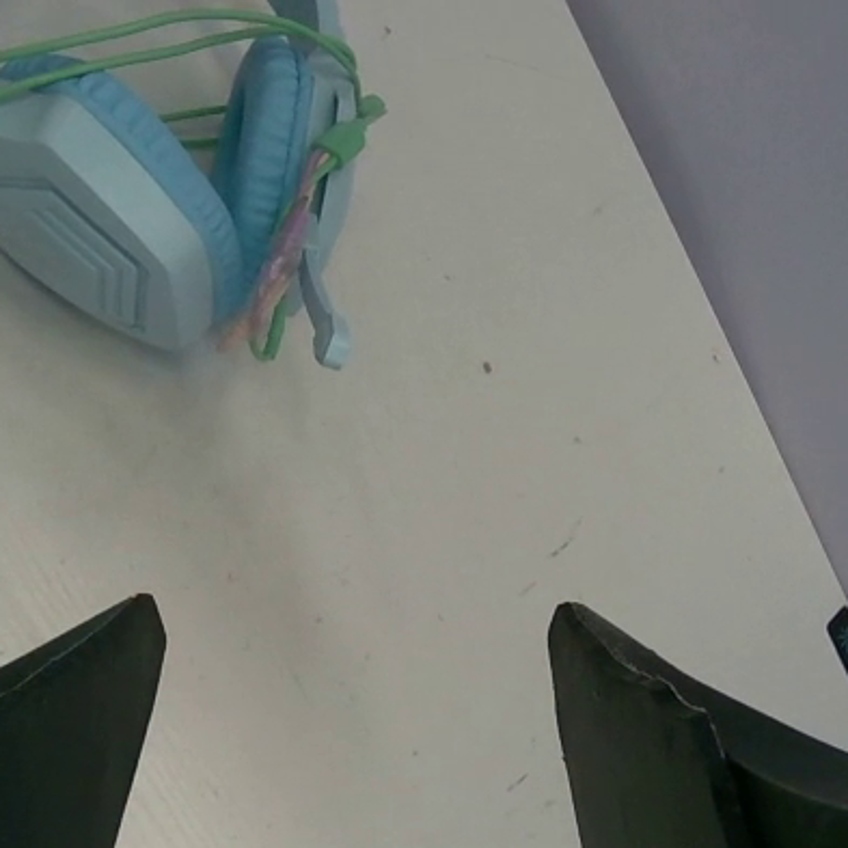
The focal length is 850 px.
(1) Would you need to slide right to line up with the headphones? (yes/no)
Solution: No.
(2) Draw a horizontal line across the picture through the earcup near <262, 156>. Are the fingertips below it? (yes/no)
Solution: Yes.
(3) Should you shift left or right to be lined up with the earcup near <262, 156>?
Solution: It's left for the earcup near <262, 156>.
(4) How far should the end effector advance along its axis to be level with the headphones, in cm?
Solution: 18.6 centimeters from the fingertips.
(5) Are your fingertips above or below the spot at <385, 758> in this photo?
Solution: The fingertips appear above the spot at <385, 758> in the photo.
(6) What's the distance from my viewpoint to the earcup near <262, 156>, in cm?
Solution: Approximately 32.2 centimeters.
